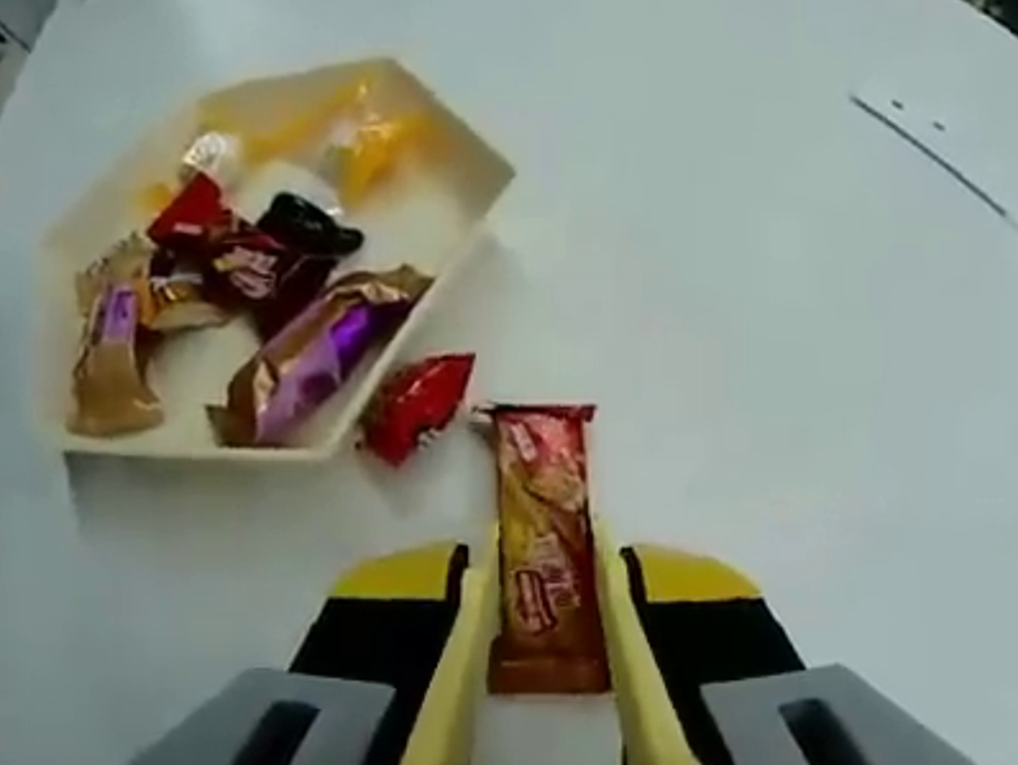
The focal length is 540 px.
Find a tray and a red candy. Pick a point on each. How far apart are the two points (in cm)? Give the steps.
Tray: at (420, 221), depth ~ 20.6 cm
Red candy: at (420, 395), depth ~ 15.1 cm
Gap in the image plane ~ 6.1 cm
Depth gap = 20.6 - 15.1 = 5.5 cm
Distance = sqrt(gap in the image plane**2 + depth gap**2) = sqrt(6.1**2 + 5.5**2) = 8.2 cm
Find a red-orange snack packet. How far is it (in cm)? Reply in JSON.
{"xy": [551, 643], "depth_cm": 11.7}
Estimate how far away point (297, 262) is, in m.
0.178
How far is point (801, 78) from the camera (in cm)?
30.6
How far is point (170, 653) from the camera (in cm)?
11.2
